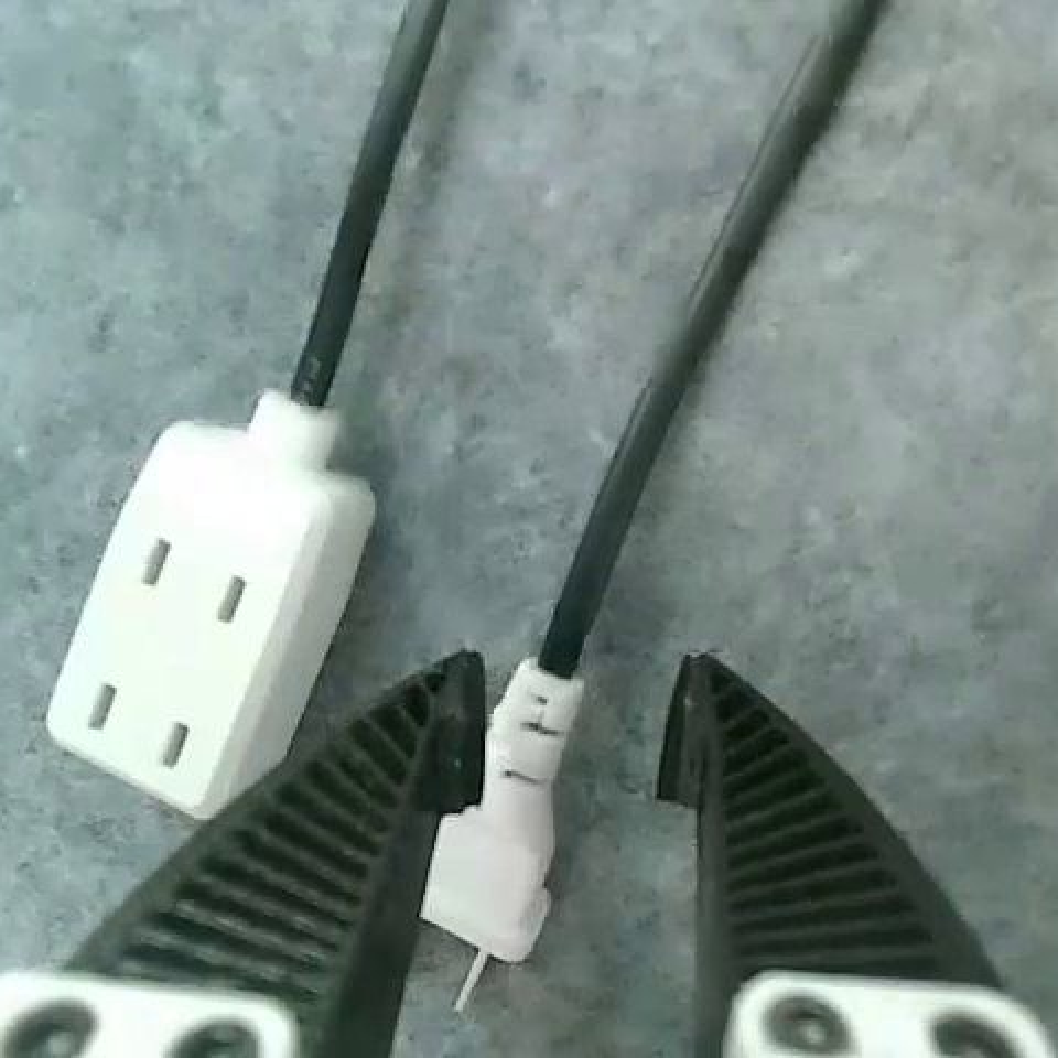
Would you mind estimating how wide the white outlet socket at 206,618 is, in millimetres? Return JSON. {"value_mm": 33}
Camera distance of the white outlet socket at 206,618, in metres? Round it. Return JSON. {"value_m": 0.13}
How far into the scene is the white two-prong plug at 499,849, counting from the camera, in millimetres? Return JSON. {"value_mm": 134}
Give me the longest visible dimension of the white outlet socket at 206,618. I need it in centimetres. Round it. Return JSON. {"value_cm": 6}
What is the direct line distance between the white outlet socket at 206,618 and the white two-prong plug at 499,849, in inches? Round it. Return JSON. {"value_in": 2}
